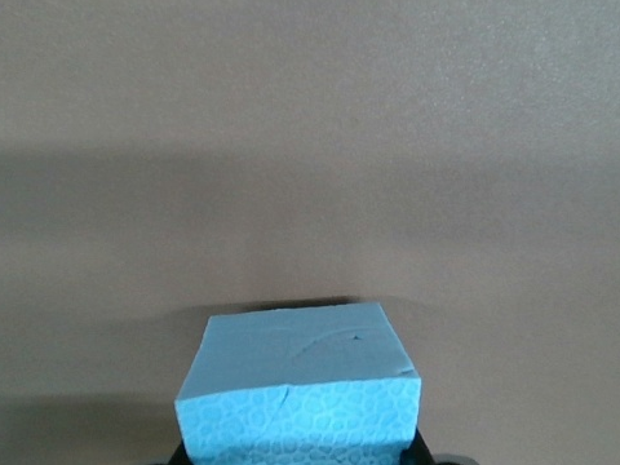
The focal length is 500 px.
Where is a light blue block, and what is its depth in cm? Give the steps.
Pixel: (297, 403)
Edge pixels: (181, 428), (415, 428)
Size in the image = 415 - 181 = 234 px
Real size ≈ 5.7 cm
Distance = focal length × real size / size in the image = 500 × 5.7 / 234 = 12.2 cm
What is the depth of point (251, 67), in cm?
17.0
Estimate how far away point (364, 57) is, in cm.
17.2
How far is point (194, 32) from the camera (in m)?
0.17
